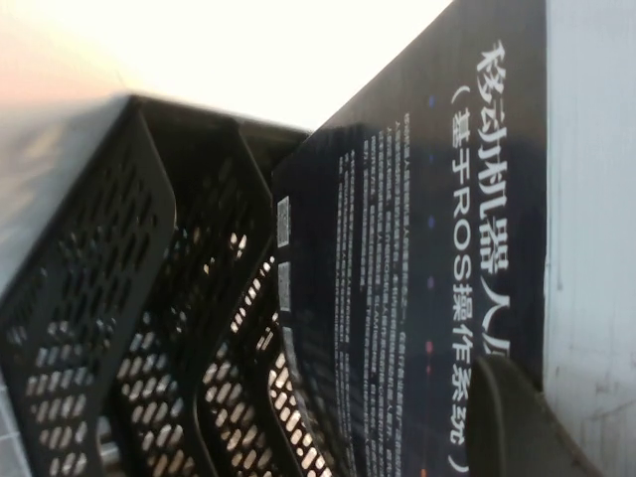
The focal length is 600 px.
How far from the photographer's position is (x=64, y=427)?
18.86 inches

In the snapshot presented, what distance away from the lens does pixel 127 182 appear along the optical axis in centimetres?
41.5

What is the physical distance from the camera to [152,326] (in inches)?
22.63

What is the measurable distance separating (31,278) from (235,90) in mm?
229

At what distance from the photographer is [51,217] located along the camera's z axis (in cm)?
45.8

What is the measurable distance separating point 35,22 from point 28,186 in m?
0.137

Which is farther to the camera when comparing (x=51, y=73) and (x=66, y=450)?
(x=66, y=450)

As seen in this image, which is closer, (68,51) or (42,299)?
(68,51)

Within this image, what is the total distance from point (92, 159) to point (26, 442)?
0.824 ft

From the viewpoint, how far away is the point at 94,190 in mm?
436

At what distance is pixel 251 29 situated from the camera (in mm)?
394

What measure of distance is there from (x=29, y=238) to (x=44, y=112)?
0.465ft

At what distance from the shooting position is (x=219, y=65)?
409 mm

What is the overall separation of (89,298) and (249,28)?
22.9cm

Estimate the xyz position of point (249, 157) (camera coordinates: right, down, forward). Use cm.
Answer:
(-5.3, -7.3, 49.0)

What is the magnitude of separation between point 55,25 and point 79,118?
7.9cm

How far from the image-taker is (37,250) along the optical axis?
19.14 inches

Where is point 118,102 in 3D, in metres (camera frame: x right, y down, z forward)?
(-0.127, -0.093, 0.392)

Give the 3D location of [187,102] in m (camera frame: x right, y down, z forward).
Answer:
(-0.090, -0.102, 0.429)

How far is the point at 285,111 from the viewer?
514mm
